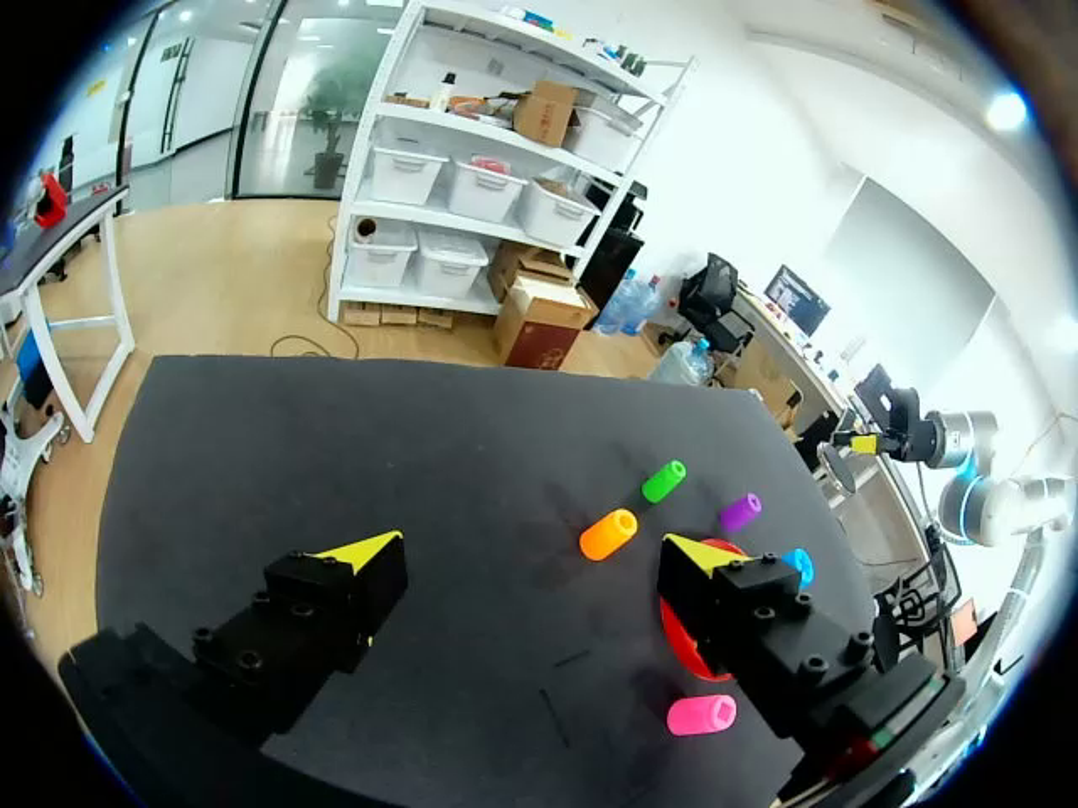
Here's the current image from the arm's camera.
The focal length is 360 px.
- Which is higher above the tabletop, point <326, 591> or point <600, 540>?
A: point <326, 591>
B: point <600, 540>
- A
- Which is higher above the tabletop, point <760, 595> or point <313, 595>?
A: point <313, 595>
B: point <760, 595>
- B
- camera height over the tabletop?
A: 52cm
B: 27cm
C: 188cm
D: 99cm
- B
